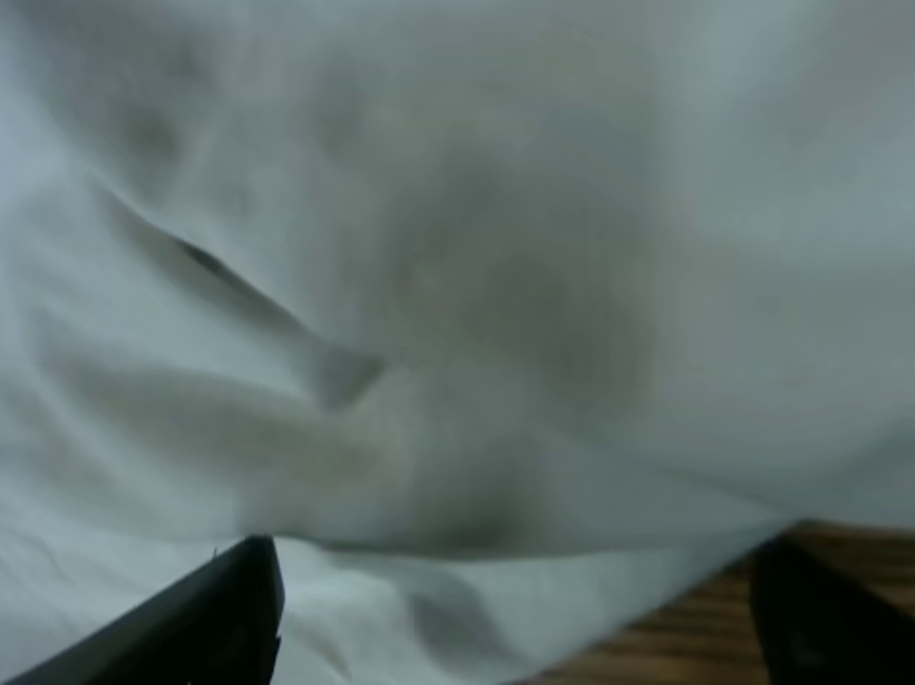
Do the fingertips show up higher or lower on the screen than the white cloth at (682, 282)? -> lower
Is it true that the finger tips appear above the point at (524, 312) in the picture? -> no
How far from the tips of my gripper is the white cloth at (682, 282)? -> ~1.9 inches
